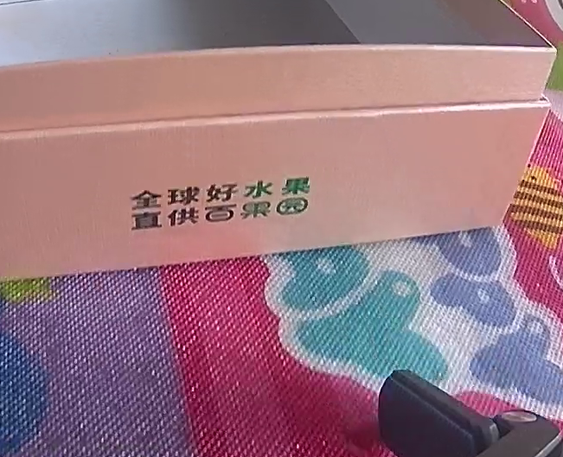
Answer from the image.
Which object lies further away from the lens, the spot at column 81, row 137 or the spot at column 418, row 121?
[A] the spot at column 418, row 121
[B] the spot at column 81, row 137
A
What is the distance between the spot at column 456, row 148 and the spot at column 444, row 352, measured point to point?
[A] 102 millimeters
[B] 58 millimeters
B
Distance of the spot at column 444, row 352 from the lens?
[A] 176 millimeters
[B] 298 millimeters
A
How far away does the spot at column 86, row 254 sit from the point where this was shot?
[A] 41 millimeters
[B] 173 millimeters
[C] 84 millimeters
B
Estimate the camera's range to the spot at column 296, row 192.
[A] 100 millimeters
[B] 177 millimeters
[C] 313 millimeters
B
Where along the depth axis is the spot at column 387, row 346, counting from the camera?
[A] 272 millimeters
[B] 425 millimeters
[C] 111 millimeters
[D] 174 millimeters
D
what is distance of the spot at column 456, row 148 to the camera
[A] 183 millimeters
[B] 33 millimeters
[C] 103 millimeters
[D] 58 millimeters
A
